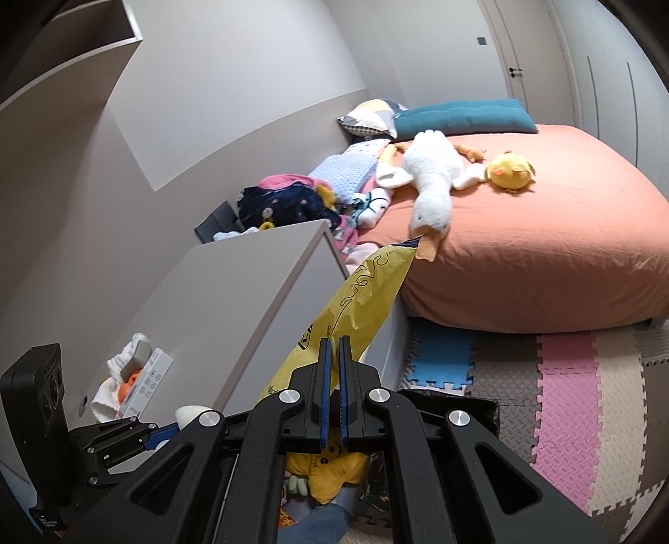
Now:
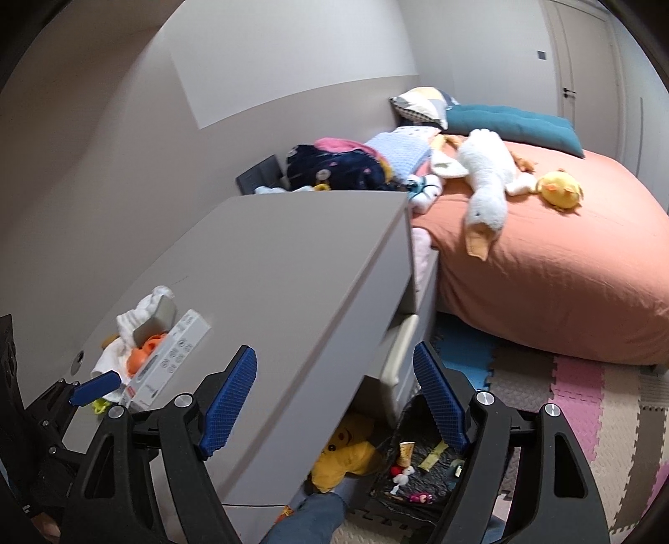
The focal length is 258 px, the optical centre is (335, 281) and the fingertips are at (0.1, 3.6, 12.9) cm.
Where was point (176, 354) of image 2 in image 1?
[150, 383]
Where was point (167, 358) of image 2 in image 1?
[143, 386]
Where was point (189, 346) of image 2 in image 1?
[159, 376]
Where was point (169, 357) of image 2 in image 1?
[145, 385]
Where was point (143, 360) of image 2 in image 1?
[128, 391]
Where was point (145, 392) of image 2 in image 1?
[131, 413]
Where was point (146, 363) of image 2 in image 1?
[129, 392]
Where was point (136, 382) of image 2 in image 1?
[123, 407]
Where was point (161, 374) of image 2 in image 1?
[141, 399]
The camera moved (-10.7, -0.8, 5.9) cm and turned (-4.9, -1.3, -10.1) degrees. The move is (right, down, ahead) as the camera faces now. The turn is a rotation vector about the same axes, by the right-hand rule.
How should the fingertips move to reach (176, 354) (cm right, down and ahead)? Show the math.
Match in image 1: (150, 383)
Lens distortion: too large to triangulate
Depth ≈ 24.9 cm
Right of the camera ≈ -18.4 cm
Down from the camera ≈ 8.5 cm
From the fingertips = (right, down, depth) - fingertips = (-18.4, 8.5, 24.9) - (0.1, 3.6, 12.9) = (-18.5, 4.9, 12.0) cm
Is that point where the fingertips would close? no
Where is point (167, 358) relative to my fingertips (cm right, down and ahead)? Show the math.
Match in image 1: (143, 386)
Lens distortion: too large to triangulate
Depth ≈ 23.8 cm
Right of the camera ≈ -19.1 cm
Down from the camera ≈ 8.8 cm
From the fingertips = (right, down, depth) - fingertips = (-19.1, 8.8, 23.8) - (0.1, 3.6, 12.9) = (-19.2, 5.2, 10.9) cm
Is that point where the fingertips would close? no
